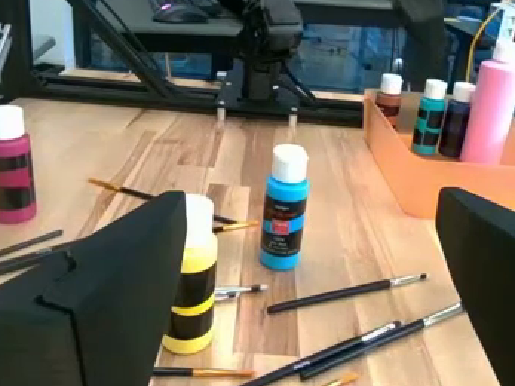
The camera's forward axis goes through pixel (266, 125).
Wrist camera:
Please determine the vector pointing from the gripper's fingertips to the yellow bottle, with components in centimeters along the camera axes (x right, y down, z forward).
-6.4, 11.5, 18.9
